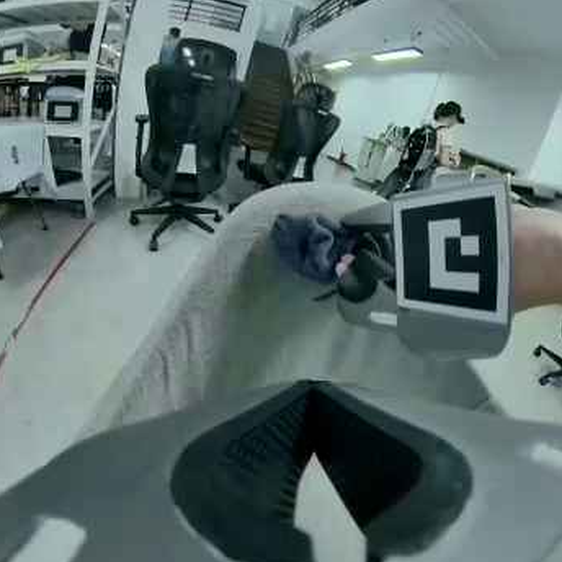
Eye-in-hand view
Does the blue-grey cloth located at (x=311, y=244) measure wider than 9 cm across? nope
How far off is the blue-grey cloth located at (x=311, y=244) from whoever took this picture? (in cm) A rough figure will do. 22
